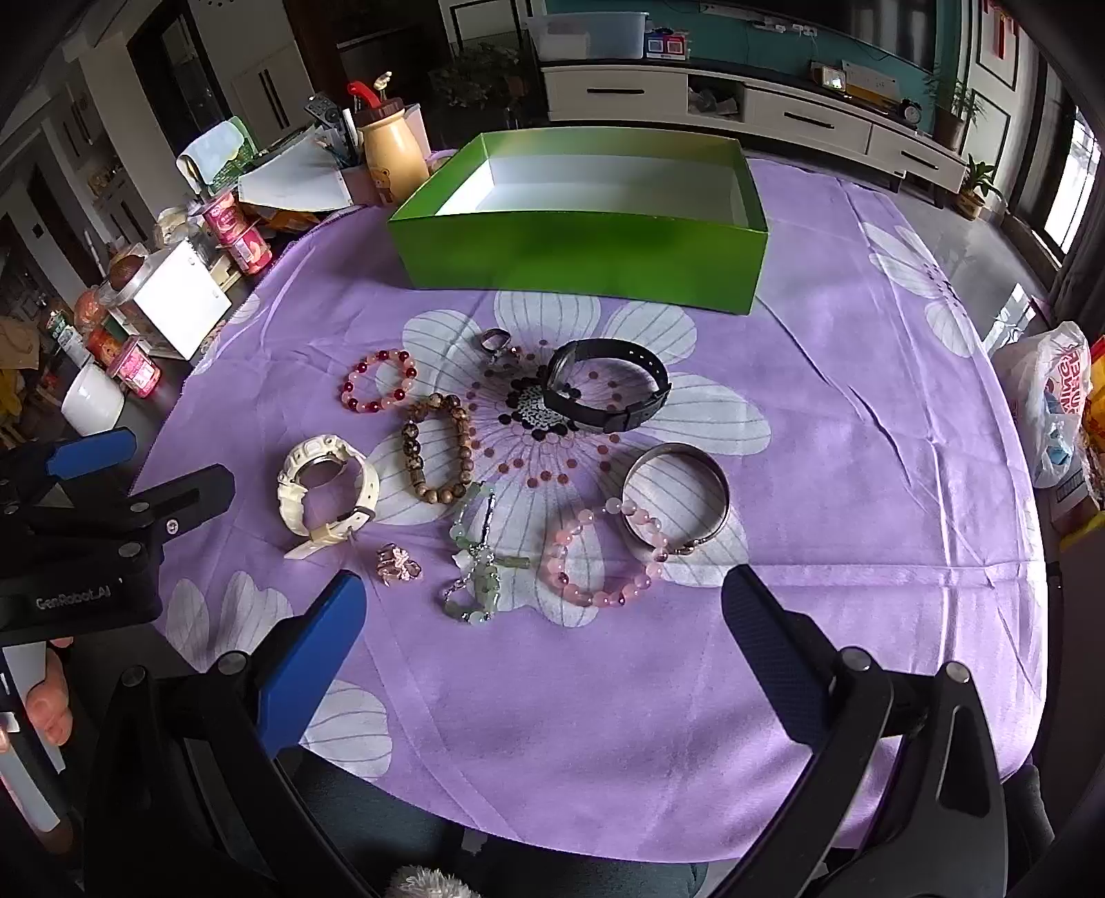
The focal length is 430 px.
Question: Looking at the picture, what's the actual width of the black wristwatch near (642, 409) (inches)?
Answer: around 2.7 in

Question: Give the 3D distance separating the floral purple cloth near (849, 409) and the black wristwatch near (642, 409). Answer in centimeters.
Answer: around 14.8 cm

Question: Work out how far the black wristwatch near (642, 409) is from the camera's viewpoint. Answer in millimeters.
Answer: around 227 mm

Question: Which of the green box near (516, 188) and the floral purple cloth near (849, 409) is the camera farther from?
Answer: the green box

